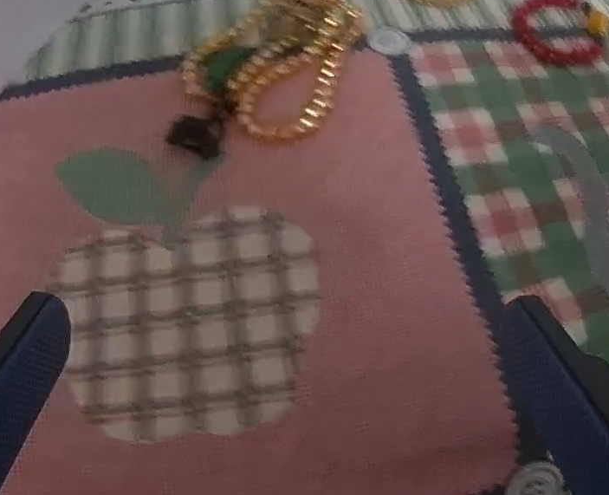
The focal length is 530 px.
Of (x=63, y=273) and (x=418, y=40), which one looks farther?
(x=418, y=40)

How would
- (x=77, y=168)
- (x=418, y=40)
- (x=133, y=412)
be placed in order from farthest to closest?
(x=418, y=40) → (x=77, y=168) → (x=133, y=412)

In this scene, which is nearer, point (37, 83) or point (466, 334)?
point (466, 334)

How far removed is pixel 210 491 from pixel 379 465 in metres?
0.060

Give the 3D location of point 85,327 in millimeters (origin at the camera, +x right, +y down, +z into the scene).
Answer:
(-87, 35, 203)

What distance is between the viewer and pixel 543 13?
0.299m

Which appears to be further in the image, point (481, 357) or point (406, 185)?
point (406, 185)

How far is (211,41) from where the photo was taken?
10.50 inches

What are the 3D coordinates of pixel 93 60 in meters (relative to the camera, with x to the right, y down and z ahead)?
(-0.116, -0.099, 0.263)

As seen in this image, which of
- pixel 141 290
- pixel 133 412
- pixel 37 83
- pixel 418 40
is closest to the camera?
pixel 133 412

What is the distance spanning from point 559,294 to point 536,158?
0.074 meters

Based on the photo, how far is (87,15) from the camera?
279 mm

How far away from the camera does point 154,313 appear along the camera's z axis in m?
0.207

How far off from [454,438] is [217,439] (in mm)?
86

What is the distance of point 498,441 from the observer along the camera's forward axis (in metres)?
0.186

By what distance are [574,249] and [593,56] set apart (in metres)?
0.139

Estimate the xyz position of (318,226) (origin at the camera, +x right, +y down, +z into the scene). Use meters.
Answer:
(0.006, -0.009, 0.227)

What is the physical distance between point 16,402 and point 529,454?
0.580 ft

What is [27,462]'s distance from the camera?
6.86 inches

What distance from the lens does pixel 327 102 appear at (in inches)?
10.02

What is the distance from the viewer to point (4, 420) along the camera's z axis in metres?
0.079

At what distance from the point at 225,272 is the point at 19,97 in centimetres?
15.4

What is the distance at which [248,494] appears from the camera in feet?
0.579
